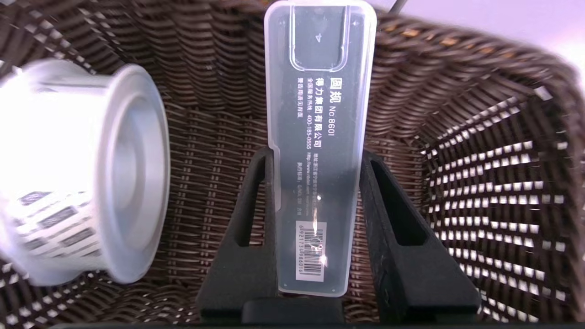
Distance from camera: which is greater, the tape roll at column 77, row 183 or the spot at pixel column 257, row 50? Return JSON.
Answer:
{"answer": "spot at pixel column 257, row 50"}
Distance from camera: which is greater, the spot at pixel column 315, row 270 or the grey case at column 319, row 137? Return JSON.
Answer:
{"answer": "spot at pixel column 315, row 270"}
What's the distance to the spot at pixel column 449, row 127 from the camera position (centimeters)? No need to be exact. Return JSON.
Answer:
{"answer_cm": 21}
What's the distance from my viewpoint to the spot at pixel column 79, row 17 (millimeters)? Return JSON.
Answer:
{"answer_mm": 147}
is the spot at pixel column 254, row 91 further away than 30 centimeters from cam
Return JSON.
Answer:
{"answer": false}
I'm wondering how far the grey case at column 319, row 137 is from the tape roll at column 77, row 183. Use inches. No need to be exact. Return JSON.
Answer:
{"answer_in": 4}
